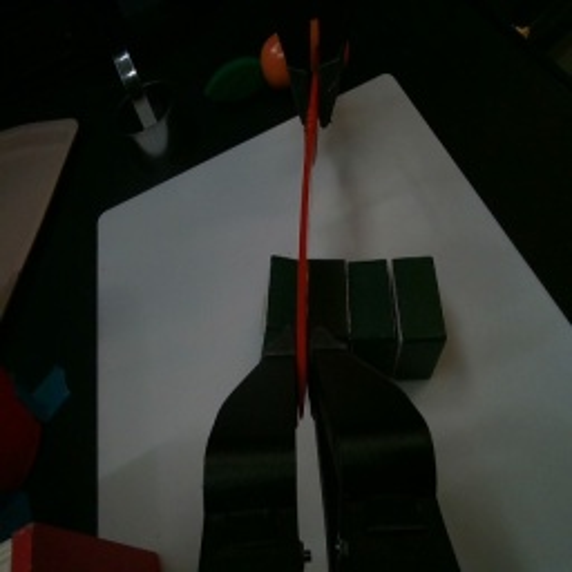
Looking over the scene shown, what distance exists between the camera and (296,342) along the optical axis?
0.121 metres

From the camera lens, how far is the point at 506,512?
0.165m

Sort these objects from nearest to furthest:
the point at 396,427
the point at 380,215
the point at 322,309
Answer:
the point at 396,427 → the point at 322,309 → the point at 380,215

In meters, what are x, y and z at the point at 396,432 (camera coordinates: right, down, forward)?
(0.024, 0.023, 0.074)

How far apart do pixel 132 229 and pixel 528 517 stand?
305 millimetres

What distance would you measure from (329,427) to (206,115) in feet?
1.045

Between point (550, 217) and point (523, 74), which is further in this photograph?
point (523, 74)

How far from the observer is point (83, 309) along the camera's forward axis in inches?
10.78

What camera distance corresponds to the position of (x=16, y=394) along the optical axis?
226mm

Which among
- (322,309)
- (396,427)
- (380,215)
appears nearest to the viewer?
(396,427)

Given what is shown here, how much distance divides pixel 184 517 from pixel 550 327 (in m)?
0.223

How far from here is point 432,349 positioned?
6.78 inches

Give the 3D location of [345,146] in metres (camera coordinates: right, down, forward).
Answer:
(0.049, -0.091, 0.286)

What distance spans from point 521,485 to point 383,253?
0.125 metres

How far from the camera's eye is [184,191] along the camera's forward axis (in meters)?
0.301

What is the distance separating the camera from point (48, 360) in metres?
0.261

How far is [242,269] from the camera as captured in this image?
0.254m

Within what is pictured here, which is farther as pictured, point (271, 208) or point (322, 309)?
point (271, 208)

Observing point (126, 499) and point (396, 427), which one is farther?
point (126, 499)

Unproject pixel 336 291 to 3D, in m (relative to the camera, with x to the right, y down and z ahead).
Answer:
(0.027, 0.000, 0.187)

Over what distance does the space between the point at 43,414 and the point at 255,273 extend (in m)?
0.168

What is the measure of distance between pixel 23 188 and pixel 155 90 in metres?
0.166

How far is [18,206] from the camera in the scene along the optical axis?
35.0cm
